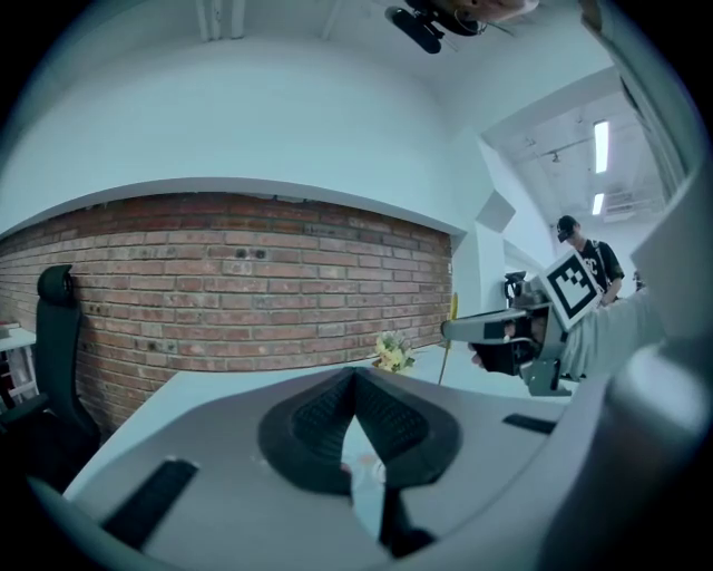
Along the viewing direction, how far away is the surface at [390, 288]?
A: 145 inches
B: 31 inches
C: 67 inches
D: 313 inches
B

Along the viewing direction, how far away is the surface at [235, 250]?
A: 21 inches
B: 12 inches
C: 36 inches
A

Along the viewing direction, how far away is the surface at [275, 207]?
A: 23 inches
B: 71 inches
C: 41 inches
D: 124 inches
A

